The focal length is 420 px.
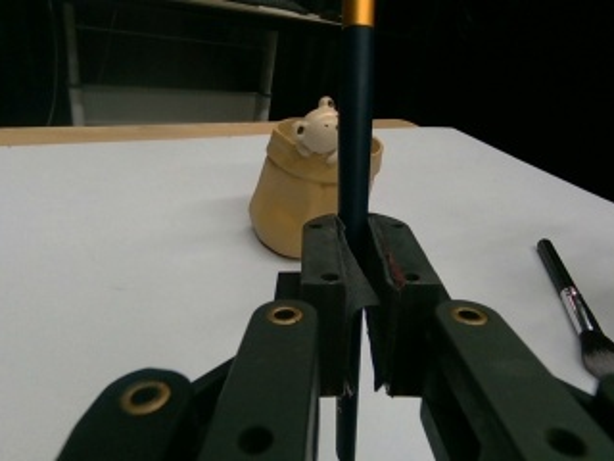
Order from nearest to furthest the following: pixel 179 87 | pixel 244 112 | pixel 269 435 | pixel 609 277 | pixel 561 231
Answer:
pixel 269 435
pixel 609 277
pixel 561 231
pixel 179 87
pixel 244 112

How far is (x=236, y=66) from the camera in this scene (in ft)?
5.705

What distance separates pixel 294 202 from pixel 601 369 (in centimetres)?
20.4

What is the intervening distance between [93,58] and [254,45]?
0.612m

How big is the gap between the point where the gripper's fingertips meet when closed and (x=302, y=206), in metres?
0.152

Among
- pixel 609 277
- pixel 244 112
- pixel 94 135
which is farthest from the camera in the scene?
pixel 244 112

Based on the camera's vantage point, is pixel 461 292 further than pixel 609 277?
No

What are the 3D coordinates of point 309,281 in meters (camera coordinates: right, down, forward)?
(0.001, 0.009, 0.072)

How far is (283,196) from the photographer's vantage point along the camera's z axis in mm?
268

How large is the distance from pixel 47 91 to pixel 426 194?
1.588 m

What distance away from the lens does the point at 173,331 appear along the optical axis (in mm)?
213

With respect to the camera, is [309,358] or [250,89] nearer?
[309,358]

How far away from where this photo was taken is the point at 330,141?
0.777 feet

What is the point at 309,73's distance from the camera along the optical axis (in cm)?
209.3

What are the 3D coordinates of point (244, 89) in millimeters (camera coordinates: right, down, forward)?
(-269, -610, 1805)

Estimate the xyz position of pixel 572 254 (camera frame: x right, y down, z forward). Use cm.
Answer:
(23.8, 2.1, 36.8)

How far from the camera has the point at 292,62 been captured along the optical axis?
1.898 meters

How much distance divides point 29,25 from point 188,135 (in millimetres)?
1339

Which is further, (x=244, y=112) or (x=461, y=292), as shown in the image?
(x=244, y=112)

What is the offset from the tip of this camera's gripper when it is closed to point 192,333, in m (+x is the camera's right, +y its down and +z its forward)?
(-0.069, 0.045, 0.101)

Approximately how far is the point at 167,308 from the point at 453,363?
0.193m

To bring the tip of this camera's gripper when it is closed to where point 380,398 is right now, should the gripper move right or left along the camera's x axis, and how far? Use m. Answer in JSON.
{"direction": "right", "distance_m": 0.025}

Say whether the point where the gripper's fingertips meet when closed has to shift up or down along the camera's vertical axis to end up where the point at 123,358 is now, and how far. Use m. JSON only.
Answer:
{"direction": "down", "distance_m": 0.051}

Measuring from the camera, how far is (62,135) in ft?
1.438

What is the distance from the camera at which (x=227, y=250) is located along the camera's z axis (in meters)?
0.281

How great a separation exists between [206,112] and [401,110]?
0.820 metres

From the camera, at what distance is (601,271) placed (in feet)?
1.148
